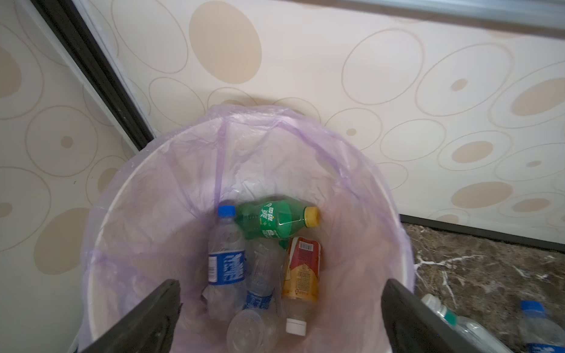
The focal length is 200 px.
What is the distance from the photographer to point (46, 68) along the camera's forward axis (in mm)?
280

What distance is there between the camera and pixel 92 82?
0.33 meters

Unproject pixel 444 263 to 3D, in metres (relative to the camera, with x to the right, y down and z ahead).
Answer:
(0.376, 0.188, 0.474)

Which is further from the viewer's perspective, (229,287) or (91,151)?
(91,151)

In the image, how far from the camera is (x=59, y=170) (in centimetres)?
31.5

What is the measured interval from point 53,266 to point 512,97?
740 mm

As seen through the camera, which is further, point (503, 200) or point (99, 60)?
point (503, 200)

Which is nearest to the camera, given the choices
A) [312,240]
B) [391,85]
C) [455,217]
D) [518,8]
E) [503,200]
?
[518,8]

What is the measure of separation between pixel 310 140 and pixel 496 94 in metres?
0.28

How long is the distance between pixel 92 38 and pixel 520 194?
0.84 m

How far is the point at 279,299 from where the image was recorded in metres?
0.34

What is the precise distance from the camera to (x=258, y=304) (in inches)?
12.79

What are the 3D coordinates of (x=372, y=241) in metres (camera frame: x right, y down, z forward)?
(0.094, 0.064, 0.213)

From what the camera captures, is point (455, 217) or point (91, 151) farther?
point (455, 217)

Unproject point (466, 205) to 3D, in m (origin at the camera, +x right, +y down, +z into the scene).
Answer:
(0.450, 0.066, 0.501)

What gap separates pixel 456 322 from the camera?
0.37m

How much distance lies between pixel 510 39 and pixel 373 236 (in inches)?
10.71

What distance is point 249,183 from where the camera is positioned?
13.78 inches

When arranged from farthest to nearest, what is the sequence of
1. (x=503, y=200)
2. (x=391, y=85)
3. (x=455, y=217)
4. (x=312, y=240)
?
(x=455, y=217), (x=503, y=200), (x=312, y=240), (x=391, y=85)

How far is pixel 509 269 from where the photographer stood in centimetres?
47.8

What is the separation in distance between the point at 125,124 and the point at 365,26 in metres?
0.45

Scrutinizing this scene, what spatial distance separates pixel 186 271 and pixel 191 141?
7.65 inches

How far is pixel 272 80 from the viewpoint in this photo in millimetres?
325
